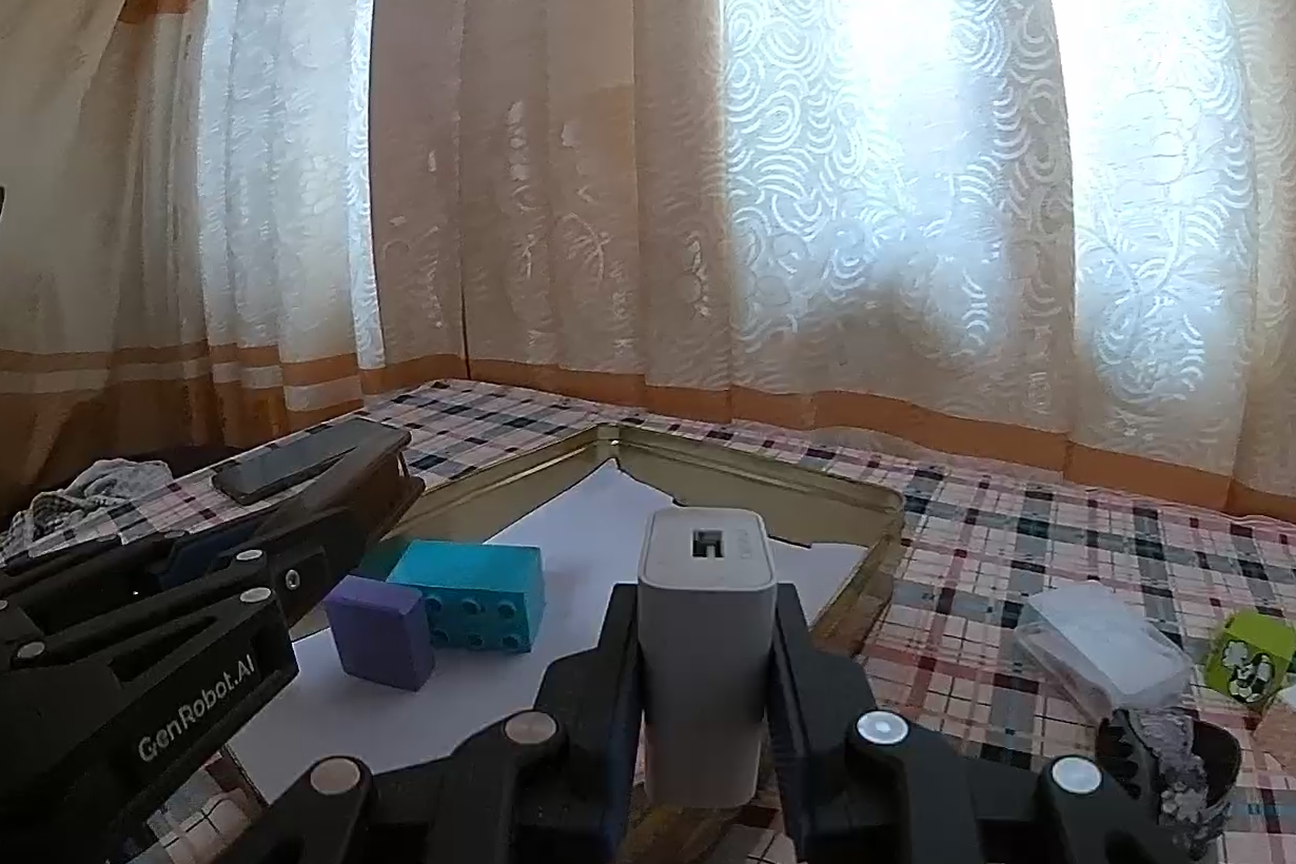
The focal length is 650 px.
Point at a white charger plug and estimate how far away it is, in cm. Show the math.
Position in the image: (707, 639)
Endpoints: (643, 654), (768, 661)
Span in pixels = √((768 - 643)² + (661 - 654)²) = 125 px
Actual span ≈ 2.0 cm
Depth = focal length × actual span / span in pixels = 650 × 2.0 / 125 = 10.4 cm
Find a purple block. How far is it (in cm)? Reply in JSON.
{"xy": [383, 633], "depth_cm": 22.0}
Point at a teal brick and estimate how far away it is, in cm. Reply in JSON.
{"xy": [472, 591], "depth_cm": 24.9}
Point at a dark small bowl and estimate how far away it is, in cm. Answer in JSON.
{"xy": [1171, 776], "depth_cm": 14.6}
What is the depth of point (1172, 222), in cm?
33.5
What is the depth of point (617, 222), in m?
0.546
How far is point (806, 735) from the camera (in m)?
0.078
